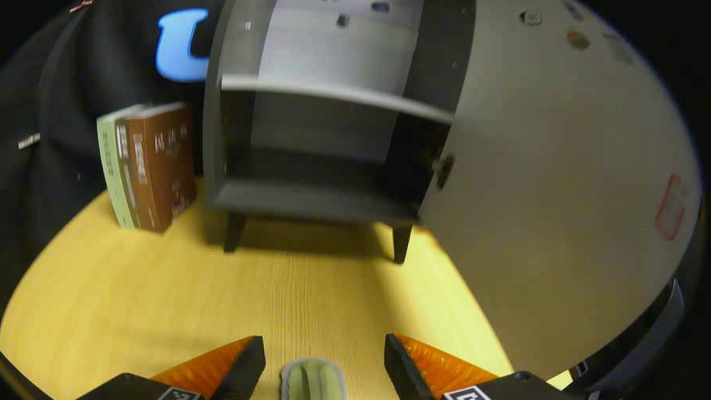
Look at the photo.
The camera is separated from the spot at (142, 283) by 10.8 in.
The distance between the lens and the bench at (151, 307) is 9.6 in.
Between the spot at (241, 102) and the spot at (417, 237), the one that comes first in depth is the spot at (241, 102).
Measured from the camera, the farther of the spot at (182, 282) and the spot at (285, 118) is the spot at (285, 118).
